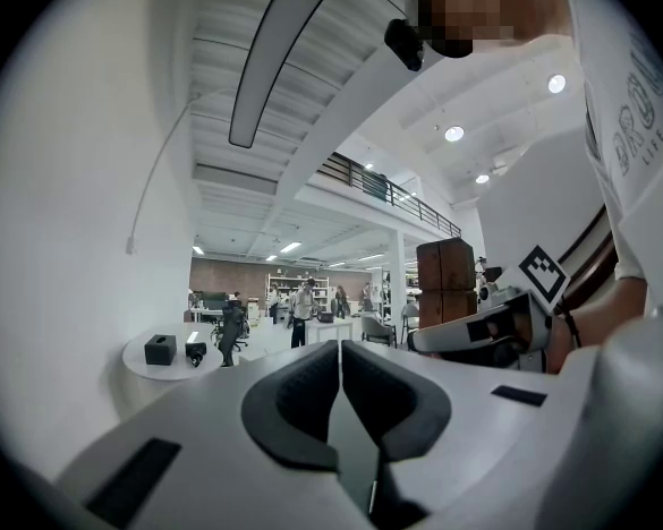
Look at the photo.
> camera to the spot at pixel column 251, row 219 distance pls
~3.42 metres
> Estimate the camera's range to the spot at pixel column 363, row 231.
~3.85 metres
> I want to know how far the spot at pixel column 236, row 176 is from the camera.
~1.89 metres
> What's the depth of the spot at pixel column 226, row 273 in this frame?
~5.49 metres
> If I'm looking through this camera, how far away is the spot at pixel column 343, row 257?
~5.56 metres
